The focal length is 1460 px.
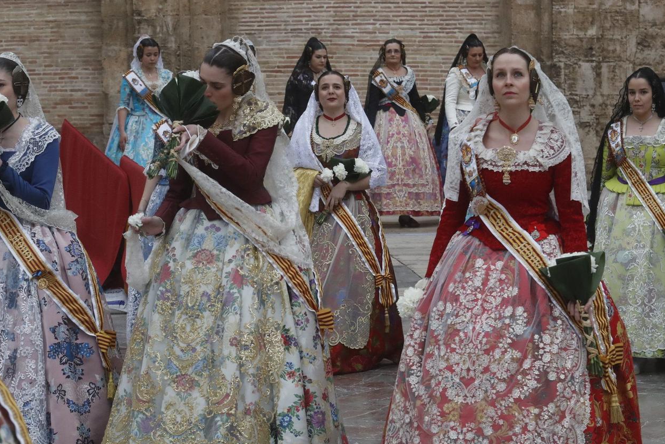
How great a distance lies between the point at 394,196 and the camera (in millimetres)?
16112

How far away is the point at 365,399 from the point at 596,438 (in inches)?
124

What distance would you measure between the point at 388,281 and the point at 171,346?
364cm

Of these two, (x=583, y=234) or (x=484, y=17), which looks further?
(x=484, y=17)

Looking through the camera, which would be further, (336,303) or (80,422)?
(336,303)

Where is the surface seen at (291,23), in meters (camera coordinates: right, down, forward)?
(-0.54, -2.63, 19.38)

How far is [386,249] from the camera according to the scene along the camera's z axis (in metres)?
9.96

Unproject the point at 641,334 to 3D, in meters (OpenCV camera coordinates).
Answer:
(2.05, 0.75, 9.75)

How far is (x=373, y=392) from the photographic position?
9041mm

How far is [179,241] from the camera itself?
21.0 feet

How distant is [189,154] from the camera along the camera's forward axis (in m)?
6.25

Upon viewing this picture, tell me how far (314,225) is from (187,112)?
3.61 metres

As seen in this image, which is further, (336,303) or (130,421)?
(336,303)

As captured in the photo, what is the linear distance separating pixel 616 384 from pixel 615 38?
1449cm

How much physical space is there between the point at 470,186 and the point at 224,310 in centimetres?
118

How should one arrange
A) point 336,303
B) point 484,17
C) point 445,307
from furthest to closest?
point 484,17 > point 336,303 > point 445,307

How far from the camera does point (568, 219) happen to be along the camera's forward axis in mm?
6098

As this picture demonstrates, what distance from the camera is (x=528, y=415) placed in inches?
224

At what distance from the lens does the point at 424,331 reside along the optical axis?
6001 millimetres

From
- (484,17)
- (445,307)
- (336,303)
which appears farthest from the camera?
(484,17)

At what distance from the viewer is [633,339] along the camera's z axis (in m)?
9.77

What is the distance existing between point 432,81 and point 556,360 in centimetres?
1405

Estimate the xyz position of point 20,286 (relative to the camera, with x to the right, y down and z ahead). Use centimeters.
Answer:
(-140, 29, 649)
